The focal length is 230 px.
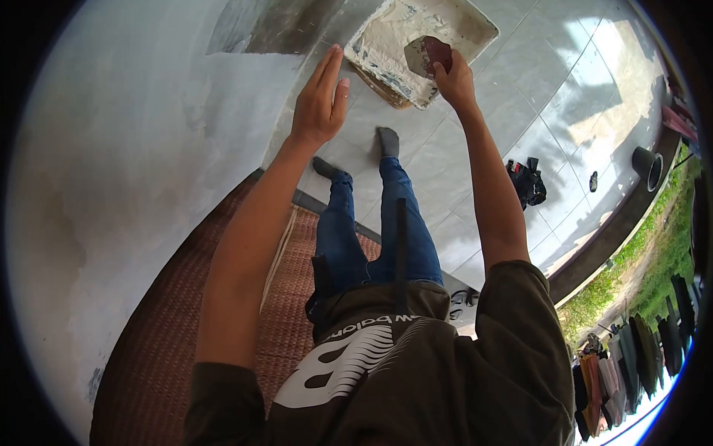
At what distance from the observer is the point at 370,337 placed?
29.5 centimetres

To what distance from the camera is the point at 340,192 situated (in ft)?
3.50

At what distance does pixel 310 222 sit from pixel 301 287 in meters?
0.46

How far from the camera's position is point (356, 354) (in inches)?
10.19

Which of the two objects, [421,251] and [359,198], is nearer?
[421,251]

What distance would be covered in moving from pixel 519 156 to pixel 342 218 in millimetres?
1069

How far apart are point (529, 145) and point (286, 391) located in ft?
5.00

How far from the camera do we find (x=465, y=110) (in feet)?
1.02

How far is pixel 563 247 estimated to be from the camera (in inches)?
52.08

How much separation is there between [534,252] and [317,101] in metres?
1.87

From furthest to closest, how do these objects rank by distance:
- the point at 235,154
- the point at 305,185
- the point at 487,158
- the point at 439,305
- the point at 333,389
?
the point at 305,185, the point at 235,154, the point at 439,305, the point at 487,158, the point at 333,389

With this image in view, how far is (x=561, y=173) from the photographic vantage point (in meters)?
1.08

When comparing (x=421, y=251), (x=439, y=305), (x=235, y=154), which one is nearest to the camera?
(x=439, y=305)

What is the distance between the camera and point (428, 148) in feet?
3.60

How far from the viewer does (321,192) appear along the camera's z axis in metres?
1.29

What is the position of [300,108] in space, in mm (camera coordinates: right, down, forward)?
(-86, -176, 313)

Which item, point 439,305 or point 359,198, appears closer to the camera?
point 439,305

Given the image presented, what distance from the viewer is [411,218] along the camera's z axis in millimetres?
623

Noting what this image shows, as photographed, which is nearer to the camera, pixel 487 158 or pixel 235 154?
pixel 487 158

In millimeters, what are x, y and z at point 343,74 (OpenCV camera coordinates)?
(-63, -701, 915)

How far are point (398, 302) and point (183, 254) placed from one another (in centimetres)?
91.1

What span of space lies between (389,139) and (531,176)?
2.883 ft

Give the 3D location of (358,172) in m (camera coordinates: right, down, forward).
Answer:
(0.011, -0.286, 1.285)
